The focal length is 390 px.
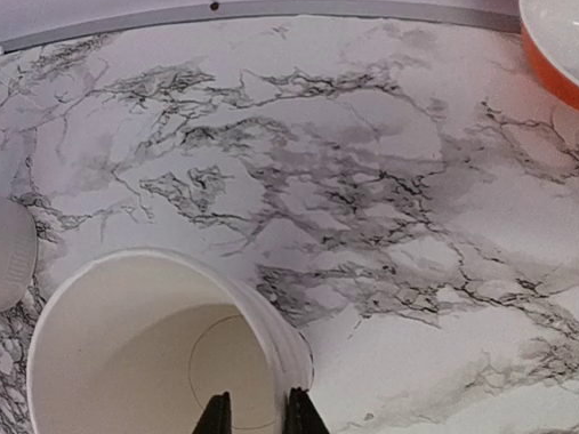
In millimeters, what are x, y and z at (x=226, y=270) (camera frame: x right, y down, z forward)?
(-40, 34, 251)

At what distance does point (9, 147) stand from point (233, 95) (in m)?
0.26

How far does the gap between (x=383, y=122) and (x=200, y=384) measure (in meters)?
0.20

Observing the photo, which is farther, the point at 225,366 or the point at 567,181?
the point at 567,181

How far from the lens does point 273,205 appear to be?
0.843 feet

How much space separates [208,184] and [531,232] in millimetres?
219

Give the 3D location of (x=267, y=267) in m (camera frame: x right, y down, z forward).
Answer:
(-0.013, 0.032, 0.246)

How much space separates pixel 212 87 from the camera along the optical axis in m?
0.29

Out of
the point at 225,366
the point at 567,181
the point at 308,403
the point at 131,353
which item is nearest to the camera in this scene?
the point at 308,403

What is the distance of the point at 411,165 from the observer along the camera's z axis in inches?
9.66

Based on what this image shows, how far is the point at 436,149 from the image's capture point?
24.5cm

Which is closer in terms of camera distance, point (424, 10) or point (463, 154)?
point (463, 154)

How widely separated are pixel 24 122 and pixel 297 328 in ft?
1.13

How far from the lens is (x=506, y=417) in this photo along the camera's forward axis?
0.19m

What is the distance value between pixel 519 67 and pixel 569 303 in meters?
0.17

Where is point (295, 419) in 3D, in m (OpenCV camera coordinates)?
(0.002, 0.045, 0.080)

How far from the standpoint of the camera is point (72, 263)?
0.914 ft

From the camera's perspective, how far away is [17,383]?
26.0 centimetres

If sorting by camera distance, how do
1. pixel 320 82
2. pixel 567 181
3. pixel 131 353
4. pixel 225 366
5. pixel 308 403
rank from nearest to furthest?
1. pixel 308 403
2. pixel 131 353
3. pixel 225 366
4. pixel 567 181
5. pixel 320 82

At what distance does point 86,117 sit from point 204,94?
122 millimetres

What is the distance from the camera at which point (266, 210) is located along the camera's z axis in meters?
0.26

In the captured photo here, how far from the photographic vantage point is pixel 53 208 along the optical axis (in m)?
0.30

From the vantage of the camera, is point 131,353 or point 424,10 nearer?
point 131,353
